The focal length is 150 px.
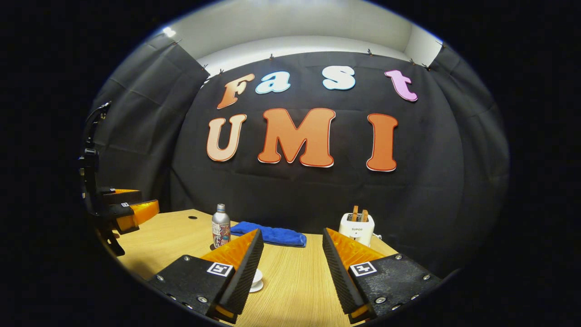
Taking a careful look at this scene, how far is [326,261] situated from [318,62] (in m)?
1.297

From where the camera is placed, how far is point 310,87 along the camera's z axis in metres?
0.727

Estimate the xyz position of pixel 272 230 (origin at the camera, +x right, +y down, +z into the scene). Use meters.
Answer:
(-0.093, 0.346, 0.631)

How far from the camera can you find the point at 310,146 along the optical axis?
0.662 m

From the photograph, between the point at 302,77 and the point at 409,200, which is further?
the point at 302,77

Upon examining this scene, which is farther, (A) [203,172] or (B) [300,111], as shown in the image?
(A) [203,172]

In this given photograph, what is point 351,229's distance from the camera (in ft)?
1.356

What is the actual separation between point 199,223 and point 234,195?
27.6 cm

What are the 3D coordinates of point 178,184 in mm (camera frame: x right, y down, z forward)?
(-846, 149, 836)

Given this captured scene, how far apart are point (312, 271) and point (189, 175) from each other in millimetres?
963

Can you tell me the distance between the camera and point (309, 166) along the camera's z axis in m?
0.662

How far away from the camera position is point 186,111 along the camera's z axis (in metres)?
0.925

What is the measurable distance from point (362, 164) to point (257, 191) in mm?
532

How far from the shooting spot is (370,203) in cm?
59.2

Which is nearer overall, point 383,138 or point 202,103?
point 383,138

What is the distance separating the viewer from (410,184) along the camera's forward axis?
0.523m

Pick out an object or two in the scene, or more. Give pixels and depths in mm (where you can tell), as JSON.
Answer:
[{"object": "water bottle", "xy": [220, 225]}, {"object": "blue cloth", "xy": [270, 234], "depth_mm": 581}, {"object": "teacup", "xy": [257, 277]}, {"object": "toaster", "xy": [357, 229], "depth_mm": 403}]

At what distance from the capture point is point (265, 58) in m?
0.950
